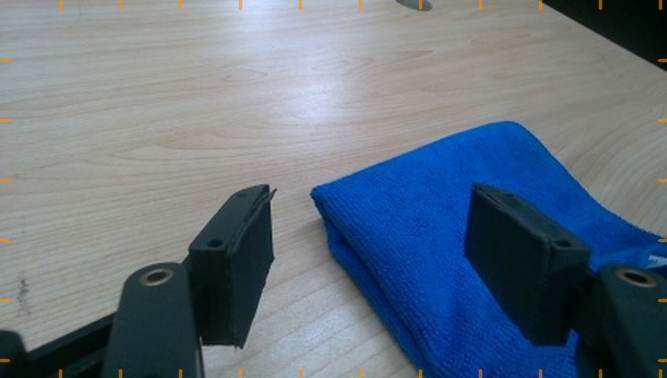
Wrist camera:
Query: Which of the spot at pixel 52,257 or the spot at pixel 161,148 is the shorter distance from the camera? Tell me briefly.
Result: The spot at pixel 52,257, it seems.
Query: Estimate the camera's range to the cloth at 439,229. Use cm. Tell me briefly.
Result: Roughly 16 centimetres.
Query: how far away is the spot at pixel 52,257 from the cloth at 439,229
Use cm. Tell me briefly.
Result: Roughly 17 centimetres in a straight line.
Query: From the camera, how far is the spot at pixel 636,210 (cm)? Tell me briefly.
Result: About 23 centimetres from the camera.
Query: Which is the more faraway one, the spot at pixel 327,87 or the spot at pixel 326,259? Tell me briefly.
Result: Farther: the spot at pixel 327,87
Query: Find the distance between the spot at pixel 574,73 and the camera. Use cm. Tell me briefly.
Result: About 37 centimetres.
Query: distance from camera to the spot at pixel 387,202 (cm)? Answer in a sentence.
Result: Its depth is about 16 centimetres.
